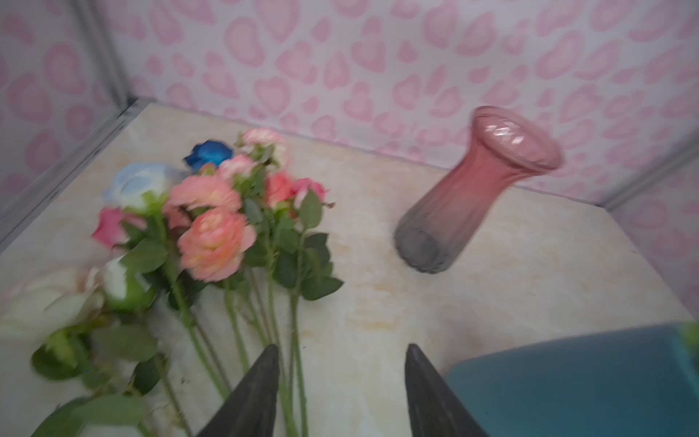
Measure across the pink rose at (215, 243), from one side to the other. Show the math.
True span ≈ 6.2 cm
Edges: (192, 223), (240, 264)
Span in the image = √((240 - 192)² + (264 - 223)²) = 63 px
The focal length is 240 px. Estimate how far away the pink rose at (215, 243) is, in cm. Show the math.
Distance from the camera = focal length × true span / span in the image = 240 × 6.2 / 63 = 23.6 cm
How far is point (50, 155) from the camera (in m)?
0.39
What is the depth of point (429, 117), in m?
0.52
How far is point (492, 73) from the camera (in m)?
0.46
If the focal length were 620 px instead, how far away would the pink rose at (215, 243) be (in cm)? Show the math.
Distance from the camera = focal length × true span / span in the image = 620 × 6.2 / 63 = 61.0 cm
